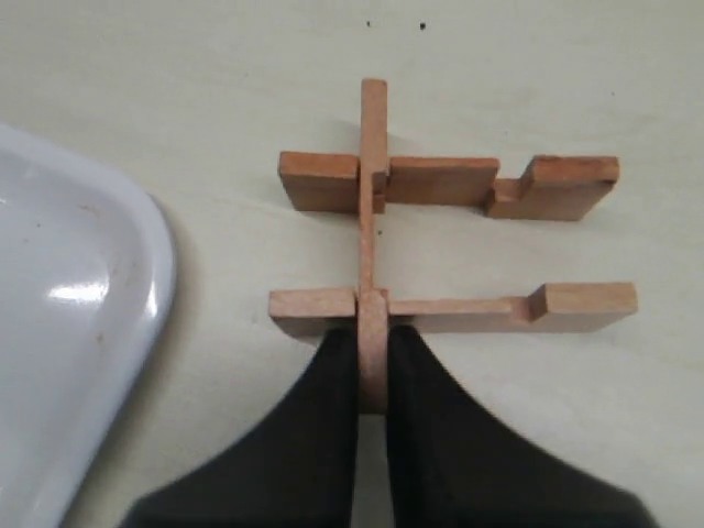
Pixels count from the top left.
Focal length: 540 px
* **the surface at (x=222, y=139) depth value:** 6in
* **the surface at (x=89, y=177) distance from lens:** 6in
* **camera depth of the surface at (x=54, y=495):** 5in
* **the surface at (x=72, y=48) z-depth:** 6in
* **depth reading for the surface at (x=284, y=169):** 5in
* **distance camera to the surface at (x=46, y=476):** 5in
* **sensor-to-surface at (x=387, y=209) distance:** 6in
